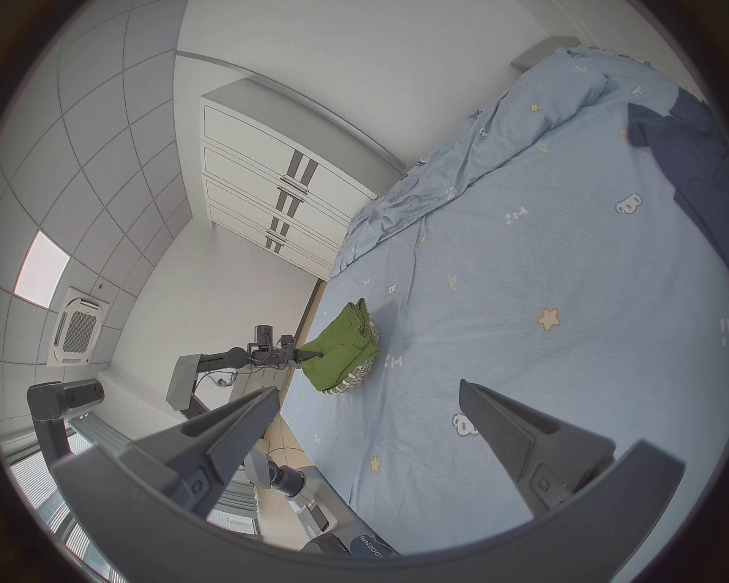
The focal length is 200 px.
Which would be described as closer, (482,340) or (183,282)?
(482,340)

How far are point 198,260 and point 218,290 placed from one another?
691mm

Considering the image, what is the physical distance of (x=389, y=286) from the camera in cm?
65.2

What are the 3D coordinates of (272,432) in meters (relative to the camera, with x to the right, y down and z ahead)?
(-1.500, 2.291, 2.638)

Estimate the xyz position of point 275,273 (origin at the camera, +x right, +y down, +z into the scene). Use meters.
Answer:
(-1.642, -0.360, 3.502)

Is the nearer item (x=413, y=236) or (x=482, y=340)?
(x=482, y=340)

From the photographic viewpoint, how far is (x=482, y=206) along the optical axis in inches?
17.09

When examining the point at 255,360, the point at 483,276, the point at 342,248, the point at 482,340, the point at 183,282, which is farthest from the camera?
the point at 183,282

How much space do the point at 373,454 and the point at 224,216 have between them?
258.3 centimetres

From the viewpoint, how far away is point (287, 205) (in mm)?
1574

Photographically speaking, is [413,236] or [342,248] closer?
[413,236]

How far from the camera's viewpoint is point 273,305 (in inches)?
133.18

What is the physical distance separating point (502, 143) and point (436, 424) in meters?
0.700

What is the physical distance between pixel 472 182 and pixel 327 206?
48.15 inches

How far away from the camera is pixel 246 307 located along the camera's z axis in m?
3.122

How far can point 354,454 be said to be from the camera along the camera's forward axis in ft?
1.316

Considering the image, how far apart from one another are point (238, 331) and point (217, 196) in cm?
222.1

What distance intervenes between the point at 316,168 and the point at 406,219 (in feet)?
2.842

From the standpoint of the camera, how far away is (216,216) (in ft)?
6.352

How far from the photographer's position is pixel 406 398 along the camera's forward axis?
375 millimetres

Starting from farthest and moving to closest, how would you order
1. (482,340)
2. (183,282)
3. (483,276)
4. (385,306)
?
(183,282) > (385,306) > (483,276) > (482,340)

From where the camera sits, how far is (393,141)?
133.0cm

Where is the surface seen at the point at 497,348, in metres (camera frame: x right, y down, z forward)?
(0.214, 0.089, 0.269)
